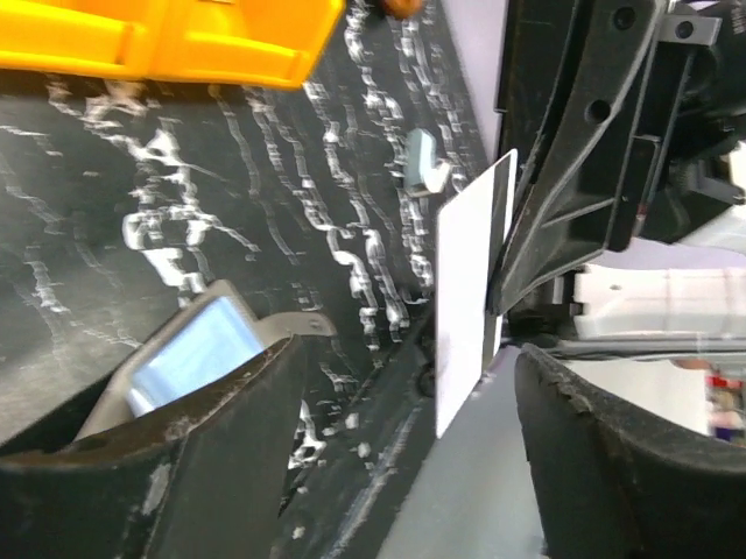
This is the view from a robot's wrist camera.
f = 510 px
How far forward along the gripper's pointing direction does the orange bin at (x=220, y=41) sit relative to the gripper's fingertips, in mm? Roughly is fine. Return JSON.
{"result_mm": 204}
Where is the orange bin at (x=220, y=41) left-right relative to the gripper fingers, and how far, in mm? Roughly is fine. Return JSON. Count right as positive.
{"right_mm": -106}
